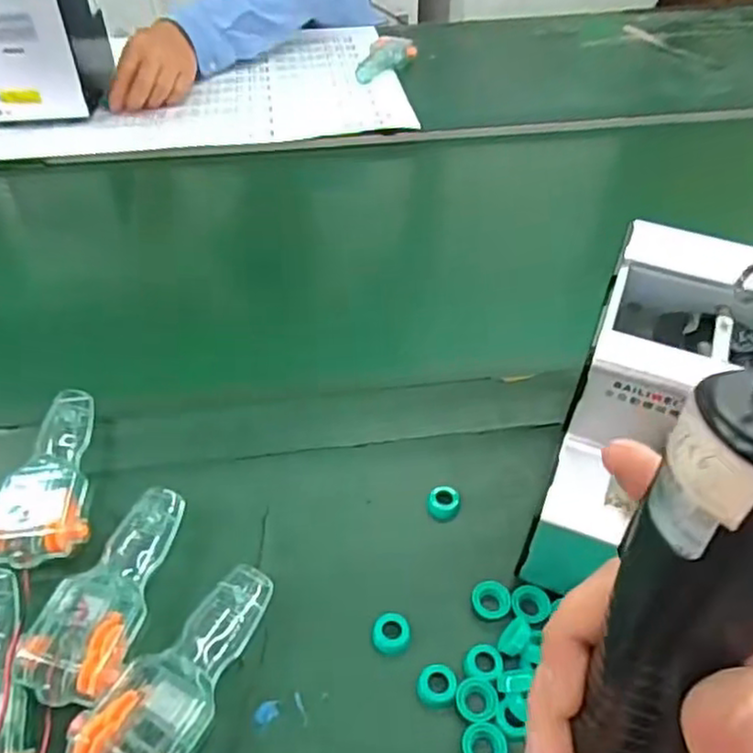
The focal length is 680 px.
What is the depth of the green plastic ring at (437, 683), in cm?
36.5
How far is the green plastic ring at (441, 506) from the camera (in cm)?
44.2
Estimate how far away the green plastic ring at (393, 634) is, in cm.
38.5
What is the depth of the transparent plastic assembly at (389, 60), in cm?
92.9
